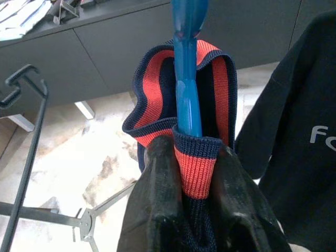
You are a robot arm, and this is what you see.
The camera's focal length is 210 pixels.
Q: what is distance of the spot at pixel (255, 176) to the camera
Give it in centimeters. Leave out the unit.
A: 36.5
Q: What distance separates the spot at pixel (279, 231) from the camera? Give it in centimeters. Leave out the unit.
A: 5.6
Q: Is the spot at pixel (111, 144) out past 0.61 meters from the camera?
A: yes
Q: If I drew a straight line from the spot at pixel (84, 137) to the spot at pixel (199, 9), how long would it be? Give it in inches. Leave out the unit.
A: 46.7
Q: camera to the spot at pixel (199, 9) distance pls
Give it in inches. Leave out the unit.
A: 2.4
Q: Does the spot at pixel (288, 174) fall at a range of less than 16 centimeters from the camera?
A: no
